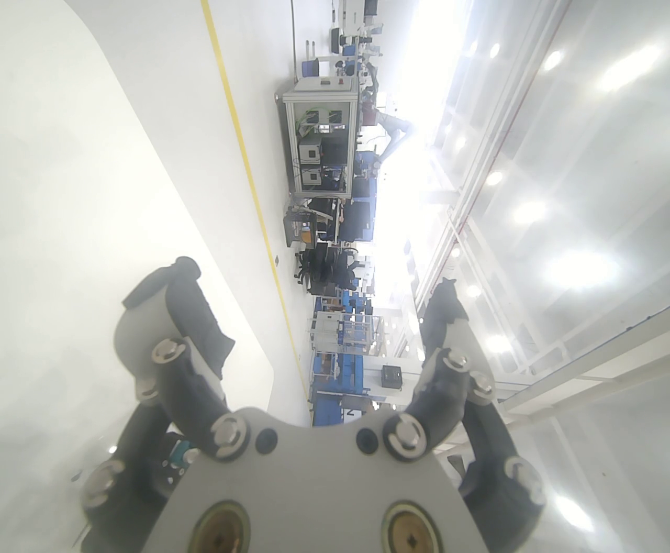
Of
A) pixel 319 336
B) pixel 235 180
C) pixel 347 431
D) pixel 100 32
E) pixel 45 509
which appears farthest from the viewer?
pixel 319 336

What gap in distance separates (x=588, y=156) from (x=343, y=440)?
4932 millimetres

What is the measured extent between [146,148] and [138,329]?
1.271 ft

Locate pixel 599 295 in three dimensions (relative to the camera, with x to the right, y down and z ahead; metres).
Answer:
(3.551, 0.262, 2.997)

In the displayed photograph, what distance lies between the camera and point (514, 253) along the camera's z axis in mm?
4475

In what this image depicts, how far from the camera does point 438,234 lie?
21.029 ft

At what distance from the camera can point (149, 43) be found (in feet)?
3.293

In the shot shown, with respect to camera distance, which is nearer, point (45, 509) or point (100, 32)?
point (45, 509)

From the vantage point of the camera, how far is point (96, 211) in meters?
0.274

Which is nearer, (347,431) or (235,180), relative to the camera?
(347,431)

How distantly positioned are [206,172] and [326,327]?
464.3 centimetres

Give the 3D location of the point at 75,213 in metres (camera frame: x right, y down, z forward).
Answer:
(-0.268, -0.067, 0.254)

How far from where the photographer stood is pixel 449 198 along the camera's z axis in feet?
19.602

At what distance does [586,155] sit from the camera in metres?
3.129

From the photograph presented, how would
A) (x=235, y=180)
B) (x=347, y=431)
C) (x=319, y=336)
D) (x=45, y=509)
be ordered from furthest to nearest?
(x=319, y=336) → (x=235, y=180) → (x=45, y=509) → (x=347, y=431)

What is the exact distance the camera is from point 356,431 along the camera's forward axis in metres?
0.065

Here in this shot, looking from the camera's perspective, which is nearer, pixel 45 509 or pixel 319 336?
pixel 45 509

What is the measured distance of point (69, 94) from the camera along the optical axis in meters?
0.250

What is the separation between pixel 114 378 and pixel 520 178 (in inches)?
234.93

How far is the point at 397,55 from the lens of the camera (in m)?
5.703

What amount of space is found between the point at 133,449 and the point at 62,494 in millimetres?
301

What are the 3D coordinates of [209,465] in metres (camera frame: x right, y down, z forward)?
(-0.029, 0.050, 0.061)

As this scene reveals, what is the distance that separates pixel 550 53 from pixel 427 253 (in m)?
4.243
